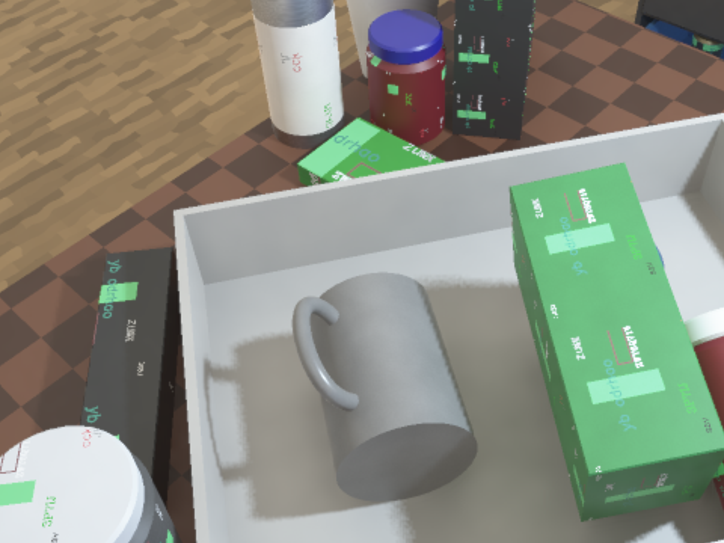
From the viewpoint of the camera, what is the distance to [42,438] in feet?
1.356

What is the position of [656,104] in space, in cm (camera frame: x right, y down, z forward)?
(25.9, -14.6, 74.5)

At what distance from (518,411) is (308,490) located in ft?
0.458

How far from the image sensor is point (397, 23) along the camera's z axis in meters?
0.674

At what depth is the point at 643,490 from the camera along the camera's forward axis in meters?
0.444

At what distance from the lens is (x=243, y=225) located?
1.965 feet

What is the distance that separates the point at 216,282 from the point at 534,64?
0.369m

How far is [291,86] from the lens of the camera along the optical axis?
68.4 cm

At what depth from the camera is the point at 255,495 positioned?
0.524 meters

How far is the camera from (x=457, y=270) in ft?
2.064

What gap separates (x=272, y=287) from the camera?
0.630m

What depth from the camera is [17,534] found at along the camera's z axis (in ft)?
1.255

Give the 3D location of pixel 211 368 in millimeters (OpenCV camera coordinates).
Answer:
(-100, 65, 585)

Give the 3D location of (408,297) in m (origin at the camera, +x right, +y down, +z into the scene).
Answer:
(0.028, 0.016, 0.520)

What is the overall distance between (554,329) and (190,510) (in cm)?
24.3
